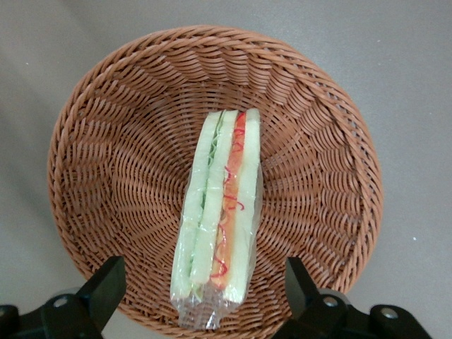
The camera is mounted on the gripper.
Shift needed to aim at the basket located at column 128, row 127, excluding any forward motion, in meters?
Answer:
0.086 meters left; 0.079 meters up
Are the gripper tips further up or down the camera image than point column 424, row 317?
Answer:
up
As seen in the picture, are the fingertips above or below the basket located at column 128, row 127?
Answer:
below
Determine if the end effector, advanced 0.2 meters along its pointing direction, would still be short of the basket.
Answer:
no
